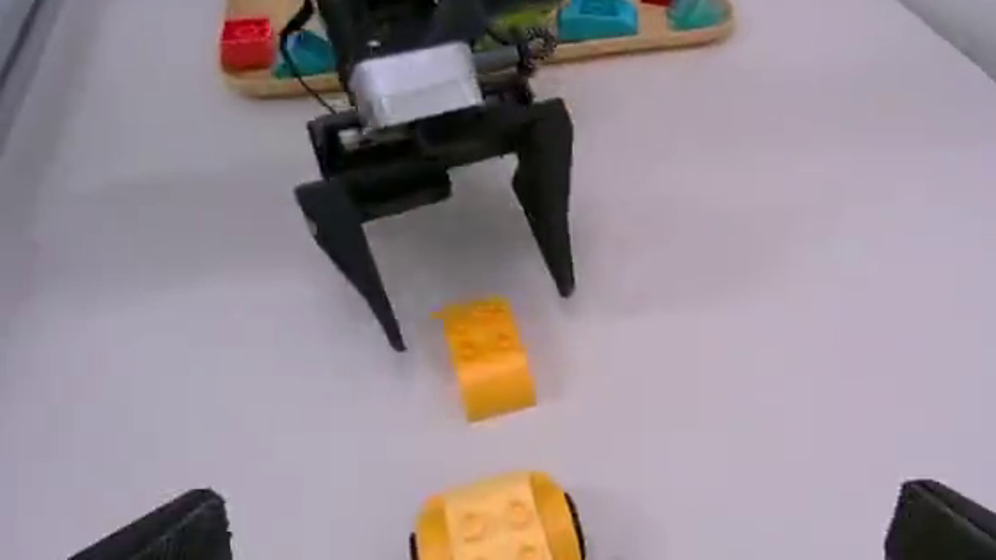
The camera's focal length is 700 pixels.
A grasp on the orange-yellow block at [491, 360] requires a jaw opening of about 3 cm.
